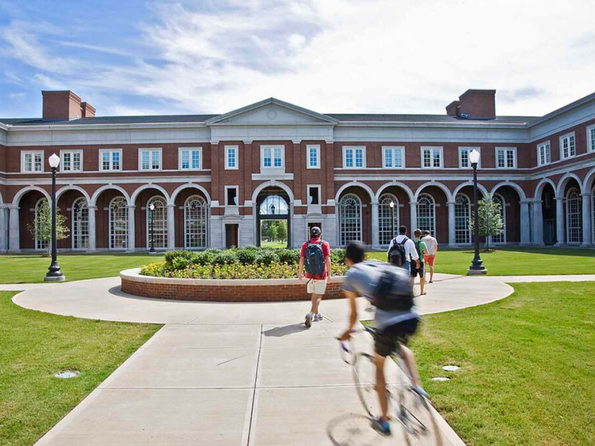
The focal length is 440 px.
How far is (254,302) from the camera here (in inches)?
447

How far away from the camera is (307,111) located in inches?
1613

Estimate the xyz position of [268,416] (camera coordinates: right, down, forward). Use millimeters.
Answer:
(-290, 1935, 4428)

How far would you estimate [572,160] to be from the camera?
1484 inches

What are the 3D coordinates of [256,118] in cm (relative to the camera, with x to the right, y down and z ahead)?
(-379, -972, 4119)

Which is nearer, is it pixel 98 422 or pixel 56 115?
pixel 98 422

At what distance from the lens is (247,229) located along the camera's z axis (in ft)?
134

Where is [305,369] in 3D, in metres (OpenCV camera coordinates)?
(0.10, 1.95, 5.91)

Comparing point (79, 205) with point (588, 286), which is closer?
point (588, 286)

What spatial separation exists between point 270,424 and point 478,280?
13.1 m

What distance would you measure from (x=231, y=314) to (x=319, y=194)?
106 ft

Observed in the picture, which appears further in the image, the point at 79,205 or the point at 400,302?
the point at 79,205

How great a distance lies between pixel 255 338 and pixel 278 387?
2.38 meters

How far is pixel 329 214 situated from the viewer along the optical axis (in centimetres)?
4121

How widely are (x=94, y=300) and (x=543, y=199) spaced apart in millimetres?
45125

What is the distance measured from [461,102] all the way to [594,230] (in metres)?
20.7

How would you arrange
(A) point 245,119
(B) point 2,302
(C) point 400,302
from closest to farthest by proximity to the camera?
1. (C) point 400,302
2. (B) point 2,302
3. (A) point 245,119

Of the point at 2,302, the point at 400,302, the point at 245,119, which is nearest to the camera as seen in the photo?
the point at 400,302

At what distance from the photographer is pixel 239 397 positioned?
494 cm

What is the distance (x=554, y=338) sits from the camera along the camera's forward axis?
710cm

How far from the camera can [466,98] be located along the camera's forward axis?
4992 centimetres

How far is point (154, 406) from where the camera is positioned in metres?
4.69

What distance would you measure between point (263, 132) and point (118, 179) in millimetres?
14623
